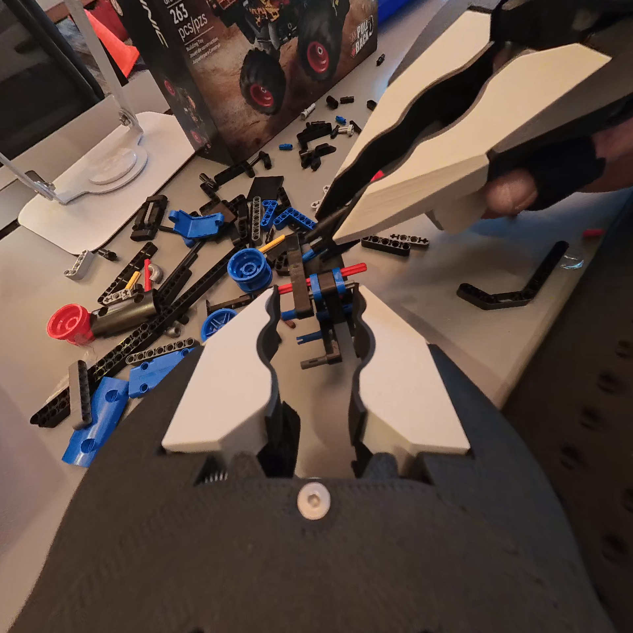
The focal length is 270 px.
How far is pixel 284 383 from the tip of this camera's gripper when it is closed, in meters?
0.071

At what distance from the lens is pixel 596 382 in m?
0.132

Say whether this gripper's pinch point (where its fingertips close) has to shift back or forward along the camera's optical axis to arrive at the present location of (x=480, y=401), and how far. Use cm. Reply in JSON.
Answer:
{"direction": "back", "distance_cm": 7.9}

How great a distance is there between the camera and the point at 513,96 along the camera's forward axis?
0.093 metres

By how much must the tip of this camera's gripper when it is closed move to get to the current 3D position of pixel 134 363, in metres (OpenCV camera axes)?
(-0.139, 0.051, 0.050)

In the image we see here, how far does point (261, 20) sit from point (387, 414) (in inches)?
13.32

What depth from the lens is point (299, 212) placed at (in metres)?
0.249

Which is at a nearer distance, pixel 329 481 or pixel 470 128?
pixel 329 481

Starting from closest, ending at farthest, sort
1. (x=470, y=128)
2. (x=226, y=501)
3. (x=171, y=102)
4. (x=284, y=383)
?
(x=226, y=501) < (x=470, y=128) < (x=284, y=383) < (x=171, y=102)

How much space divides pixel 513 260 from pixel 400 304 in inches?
3.38

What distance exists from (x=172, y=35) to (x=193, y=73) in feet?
0.079

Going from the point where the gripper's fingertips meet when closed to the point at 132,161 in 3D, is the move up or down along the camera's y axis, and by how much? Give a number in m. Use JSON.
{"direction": "up", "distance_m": 0.169}

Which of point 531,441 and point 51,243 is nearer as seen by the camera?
point 531,441

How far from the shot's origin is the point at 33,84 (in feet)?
2.906

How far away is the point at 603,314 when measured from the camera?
14.7cm

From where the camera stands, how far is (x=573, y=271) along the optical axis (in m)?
0.178

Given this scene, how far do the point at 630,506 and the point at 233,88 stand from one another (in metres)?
0.384

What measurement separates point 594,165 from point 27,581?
350 millimetres

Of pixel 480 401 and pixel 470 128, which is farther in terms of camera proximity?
pixel 470 128

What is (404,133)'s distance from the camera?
0.386 ft

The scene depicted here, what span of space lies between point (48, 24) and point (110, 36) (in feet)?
7.039

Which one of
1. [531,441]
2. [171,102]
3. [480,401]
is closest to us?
[480,401]

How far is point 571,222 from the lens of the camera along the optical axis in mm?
194

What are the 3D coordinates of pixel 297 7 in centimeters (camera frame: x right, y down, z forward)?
(-1.8, -29.2, 25.1)

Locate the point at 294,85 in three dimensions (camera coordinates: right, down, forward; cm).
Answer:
(-2.4, -25.3, 29.0)

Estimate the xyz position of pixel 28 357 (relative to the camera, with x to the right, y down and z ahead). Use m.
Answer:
(-0.249, 0.036, 0.230)

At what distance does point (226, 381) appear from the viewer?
7.9 centimetres
